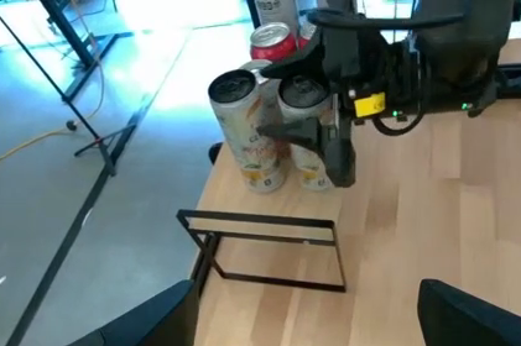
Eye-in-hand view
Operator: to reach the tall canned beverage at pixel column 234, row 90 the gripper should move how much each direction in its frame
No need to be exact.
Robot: 2 inches to the left, 2 inches up and 14 inches forward to reach the tall canned beverage at pixel column 234, row 90.
